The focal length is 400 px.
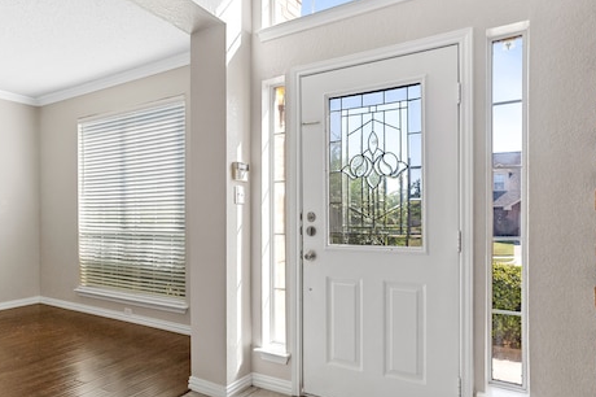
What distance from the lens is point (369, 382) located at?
7.60ft

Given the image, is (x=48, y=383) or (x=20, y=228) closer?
(x=48, y=383)

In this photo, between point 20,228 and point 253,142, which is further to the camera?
point 20,228

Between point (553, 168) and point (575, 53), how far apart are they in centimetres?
51

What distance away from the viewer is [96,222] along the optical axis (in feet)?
15.6

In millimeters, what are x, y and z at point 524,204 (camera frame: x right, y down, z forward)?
(1092, 34, 2022)

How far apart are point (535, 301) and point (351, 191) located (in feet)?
3.55

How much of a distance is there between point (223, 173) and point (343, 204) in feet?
2.61

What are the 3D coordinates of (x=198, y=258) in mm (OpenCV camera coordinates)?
(-681, 414, 2654)

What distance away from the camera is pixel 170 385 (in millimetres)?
2697

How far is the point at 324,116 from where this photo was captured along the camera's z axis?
251 cm

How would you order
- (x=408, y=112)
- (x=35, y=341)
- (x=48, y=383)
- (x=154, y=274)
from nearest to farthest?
(x=408, y=112)
(x=48, y=383)
(x=35, y=341)
(x=154, y=274)

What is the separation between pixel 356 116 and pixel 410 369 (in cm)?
148

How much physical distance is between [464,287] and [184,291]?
2.88 meters

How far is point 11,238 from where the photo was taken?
4913 millimetres

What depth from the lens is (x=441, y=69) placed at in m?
2.21

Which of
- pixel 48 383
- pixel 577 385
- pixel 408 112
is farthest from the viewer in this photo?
pixel 48 383

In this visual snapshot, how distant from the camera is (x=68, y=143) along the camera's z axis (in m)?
4.98

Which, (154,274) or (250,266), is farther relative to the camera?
(154,274)

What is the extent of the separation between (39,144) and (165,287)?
9.49 feet

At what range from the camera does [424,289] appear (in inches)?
87.0

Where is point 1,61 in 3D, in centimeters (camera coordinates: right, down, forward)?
(-303, -139, 395)

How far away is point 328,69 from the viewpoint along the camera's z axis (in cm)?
251
